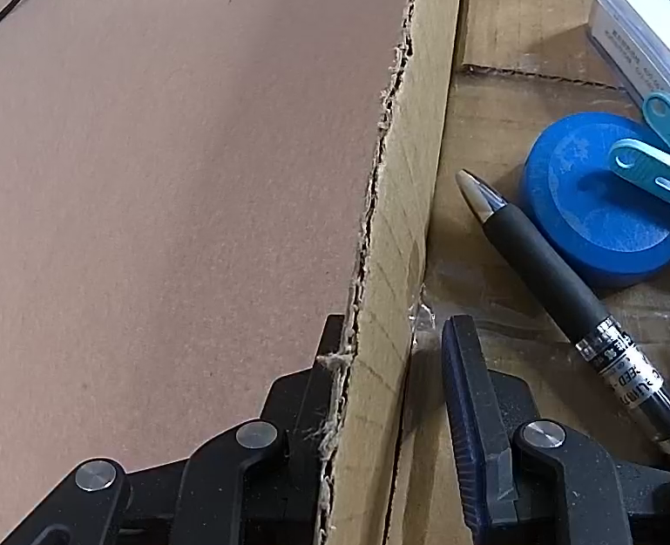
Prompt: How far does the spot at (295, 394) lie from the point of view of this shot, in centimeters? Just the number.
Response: 9.6

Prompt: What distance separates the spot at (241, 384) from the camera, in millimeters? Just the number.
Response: 142

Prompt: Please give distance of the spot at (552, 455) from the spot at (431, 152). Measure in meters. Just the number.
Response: 0.085

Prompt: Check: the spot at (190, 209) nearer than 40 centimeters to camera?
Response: yes

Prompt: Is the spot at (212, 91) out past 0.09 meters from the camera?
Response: yes

